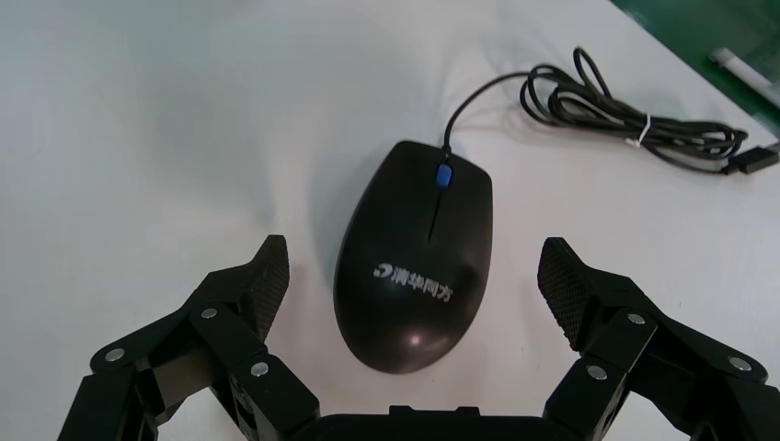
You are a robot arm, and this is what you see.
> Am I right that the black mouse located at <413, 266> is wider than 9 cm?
No
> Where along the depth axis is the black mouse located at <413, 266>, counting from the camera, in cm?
Somewhere near 16.4 cm.
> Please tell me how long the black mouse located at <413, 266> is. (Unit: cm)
Approximately 10.6 cm.
